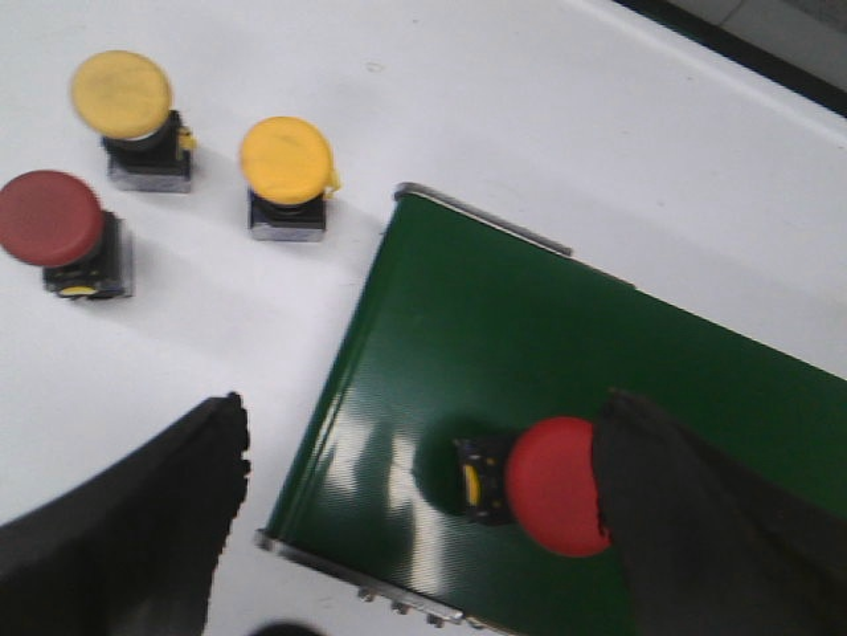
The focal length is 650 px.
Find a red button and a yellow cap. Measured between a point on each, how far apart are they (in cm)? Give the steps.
Red button: at (50, 215), depth ~ 24.4 cm
Yellow cap: at (119, 86), depth ~ 26.0 cm
Offset across the image ~ 5.6 cm
Depth offset = 26.0 - 24.4 = 1.6 cm
Straight-line distance = sqrt(offset across the image**2 + depth offset**2) = sqrt(5.6**2 + 1.6**2) = 5.8 cm
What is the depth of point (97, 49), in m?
0.341
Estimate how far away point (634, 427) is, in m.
0.105
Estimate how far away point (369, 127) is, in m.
0.360
